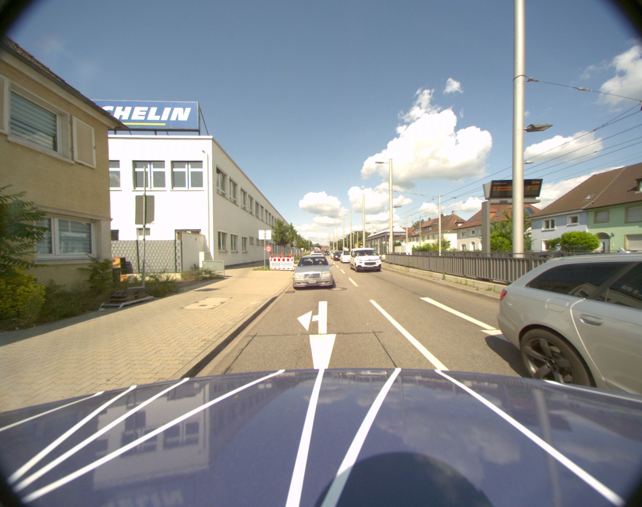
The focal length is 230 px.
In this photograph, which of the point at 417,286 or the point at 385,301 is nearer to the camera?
the point at 385,301

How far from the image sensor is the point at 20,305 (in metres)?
4.46

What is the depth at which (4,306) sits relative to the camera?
4333 mm

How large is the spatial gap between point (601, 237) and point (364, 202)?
2737 cm

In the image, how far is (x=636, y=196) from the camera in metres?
22.8

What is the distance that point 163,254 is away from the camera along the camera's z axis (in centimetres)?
1384

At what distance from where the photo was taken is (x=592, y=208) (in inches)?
1015

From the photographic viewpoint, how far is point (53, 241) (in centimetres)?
630

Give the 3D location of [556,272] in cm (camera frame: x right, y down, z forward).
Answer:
(256, 18, 246)

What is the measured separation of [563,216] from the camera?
29242 millimetres

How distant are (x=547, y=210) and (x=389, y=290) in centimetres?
3739

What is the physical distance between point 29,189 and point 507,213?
154 feet

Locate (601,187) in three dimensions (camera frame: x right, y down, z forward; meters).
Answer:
(34.04, -8.37, 27.51)

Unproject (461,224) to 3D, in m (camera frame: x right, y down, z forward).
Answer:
(35.13, -7.97, 56.84)

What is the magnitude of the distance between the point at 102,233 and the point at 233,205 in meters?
14.1

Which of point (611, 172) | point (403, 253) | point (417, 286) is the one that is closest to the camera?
point (417, 286)

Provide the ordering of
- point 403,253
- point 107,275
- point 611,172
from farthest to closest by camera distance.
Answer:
point 611,172 → point 403,253 → point 107,275

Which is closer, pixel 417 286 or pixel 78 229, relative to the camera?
pixel 78 229

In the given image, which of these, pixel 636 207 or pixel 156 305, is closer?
pixel 156 305

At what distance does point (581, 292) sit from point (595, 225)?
121ft

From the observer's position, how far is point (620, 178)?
85.9 ft

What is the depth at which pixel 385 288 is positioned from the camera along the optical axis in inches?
393

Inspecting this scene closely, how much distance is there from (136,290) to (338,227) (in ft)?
196
